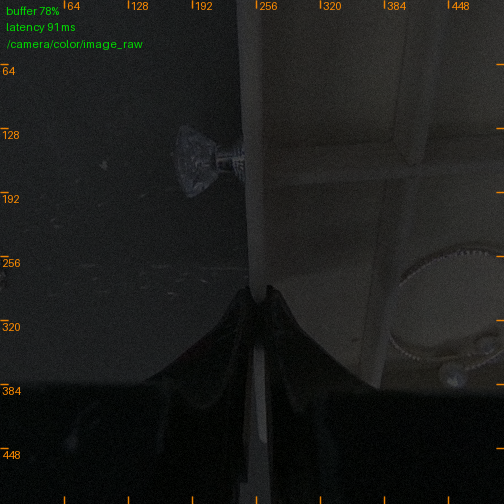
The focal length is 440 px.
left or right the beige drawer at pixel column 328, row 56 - Right.
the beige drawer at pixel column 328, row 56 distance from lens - 12.2 cm.
